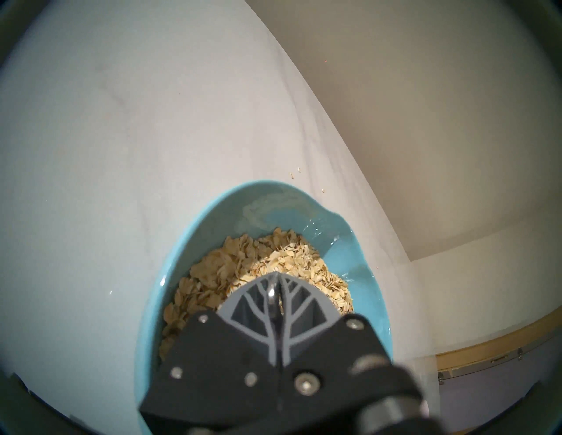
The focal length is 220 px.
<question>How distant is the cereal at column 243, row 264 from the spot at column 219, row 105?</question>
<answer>Approximately 6.5 inches.</answer>
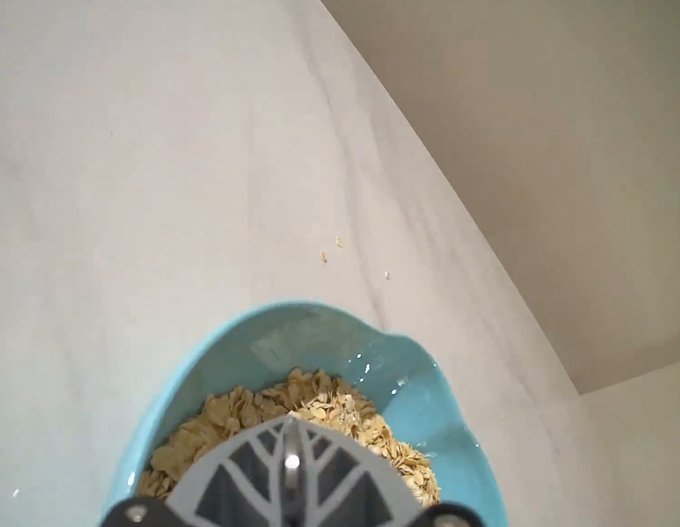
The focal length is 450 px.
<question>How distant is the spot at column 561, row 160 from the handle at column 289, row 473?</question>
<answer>Approximately 39.9 inches.</answer>
